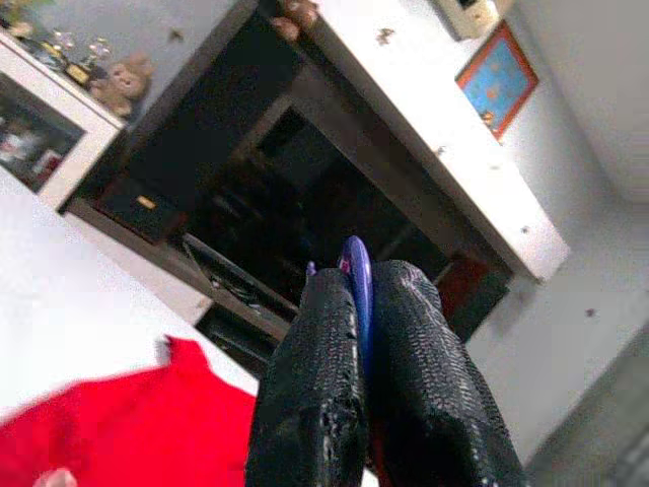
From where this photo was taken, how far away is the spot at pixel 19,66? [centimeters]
It's about 108.7 cm away.
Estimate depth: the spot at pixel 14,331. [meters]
0.410 m, roughly.
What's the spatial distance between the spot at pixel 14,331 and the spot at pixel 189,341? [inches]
Best guess: 10.6 in.
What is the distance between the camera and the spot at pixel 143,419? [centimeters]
Roughly 40.1 cm from the viewpoint.
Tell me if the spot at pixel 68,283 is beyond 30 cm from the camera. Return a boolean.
True
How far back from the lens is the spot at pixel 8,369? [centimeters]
It's roughly 35.7 cm from the lens.
